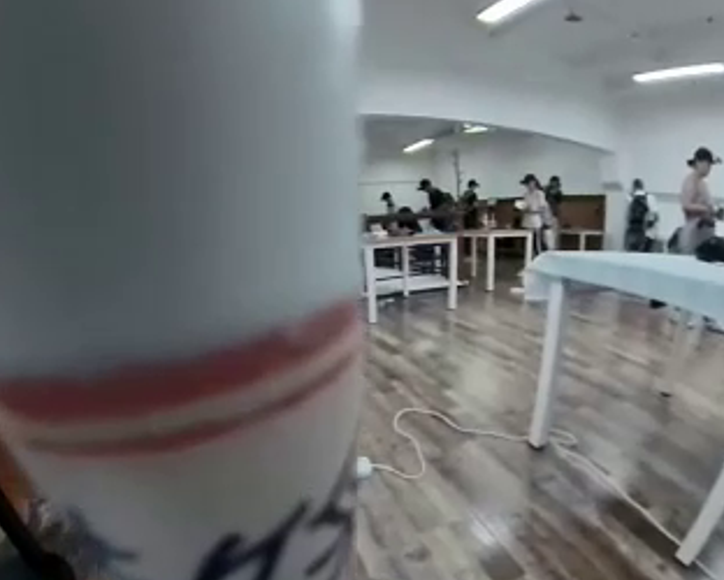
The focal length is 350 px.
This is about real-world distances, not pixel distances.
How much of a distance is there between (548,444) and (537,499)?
37.0 cm

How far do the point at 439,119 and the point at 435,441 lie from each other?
4.16m

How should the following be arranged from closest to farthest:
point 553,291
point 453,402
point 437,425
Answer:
point 553,291 < point 437,425 < point 453,402

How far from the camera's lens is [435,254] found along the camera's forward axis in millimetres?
5490

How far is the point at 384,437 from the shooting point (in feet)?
4.65

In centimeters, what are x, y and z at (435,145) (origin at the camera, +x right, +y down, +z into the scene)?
(114.1, -227.1, 565.9)

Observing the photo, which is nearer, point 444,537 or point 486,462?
point 444,537

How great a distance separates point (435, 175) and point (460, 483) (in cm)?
535.7

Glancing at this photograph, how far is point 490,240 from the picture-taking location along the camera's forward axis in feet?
14.61

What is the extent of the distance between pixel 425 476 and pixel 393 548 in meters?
0.35

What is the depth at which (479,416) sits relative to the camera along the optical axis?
5.092 ft

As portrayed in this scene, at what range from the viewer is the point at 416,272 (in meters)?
5.29

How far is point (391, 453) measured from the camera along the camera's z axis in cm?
129.9

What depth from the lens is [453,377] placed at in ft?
6.58

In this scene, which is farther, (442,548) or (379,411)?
(379,411)

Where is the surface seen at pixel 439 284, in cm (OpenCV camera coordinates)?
(98.5, -9.1, 459.9)

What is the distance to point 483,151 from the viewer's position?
5.78 m

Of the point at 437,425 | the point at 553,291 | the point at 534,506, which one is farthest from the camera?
the point at 437,425

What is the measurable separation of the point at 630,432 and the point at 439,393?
94.3cm

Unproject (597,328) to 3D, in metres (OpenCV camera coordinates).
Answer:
(2.036, 0.217, 2.854)

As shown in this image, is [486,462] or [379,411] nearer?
[486,462]

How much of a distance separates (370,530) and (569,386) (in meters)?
1.48

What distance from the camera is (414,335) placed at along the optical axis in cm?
282.9
